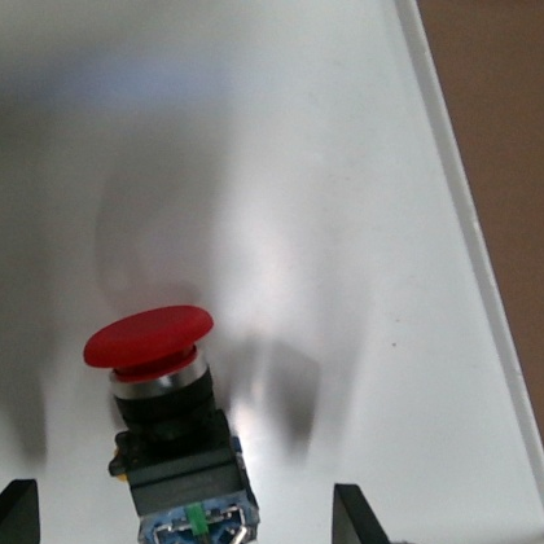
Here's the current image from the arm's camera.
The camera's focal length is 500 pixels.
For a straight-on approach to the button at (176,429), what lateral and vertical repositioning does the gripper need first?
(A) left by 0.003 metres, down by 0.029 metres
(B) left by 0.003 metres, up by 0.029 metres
(B) left by 0.003 metres, up by 0.029 metres
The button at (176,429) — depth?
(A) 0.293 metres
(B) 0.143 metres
(B) 0.143 metres
